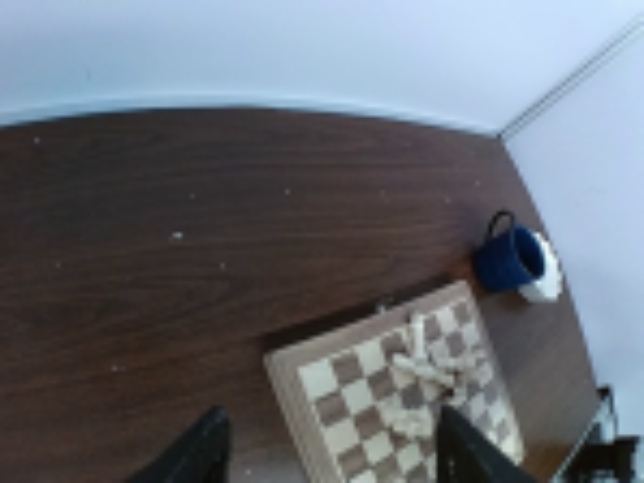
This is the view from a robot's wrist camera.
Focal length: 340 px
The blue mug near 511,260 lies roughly 41.9 centimeters from the fingertips.
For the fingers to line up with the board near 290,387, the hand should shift 3.9 centimeters left.
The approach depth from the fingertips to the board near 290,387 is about 14.7 centimeters.
